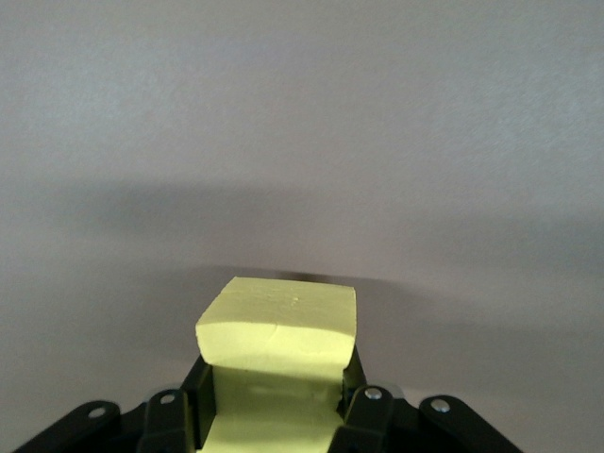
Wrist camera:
Find the depth of the spot at (x=460, y=219). A rough figure will do.
Answer:
21 centimetres
I'm wondering how far the yellow block at (x=279, y=326) is from the spot at (x=521, y=313). A rough figure will do.
Answer:
16 centimetres
Estimate depth: the yellow block at (x=279, y=326). A rough figure will do.
Answer:
13 centimetres
Which is more close to camera, the spot at (x=221, y=227) or the spot at (x=17, y=347)?
Answer:
The spot at (x=221, y=227)
Depth to the spot at (x=479, y=74), please. A rough figure will do.
Answer:
19 centimetres
Let me know the depth of the spot at (x=521, y=313). A rough figure will do.
Answer:
21 centimetres
From the camera, how far is the spot at (x=58, y=87)? A rough figure will do.
Answer:
22 centimetres
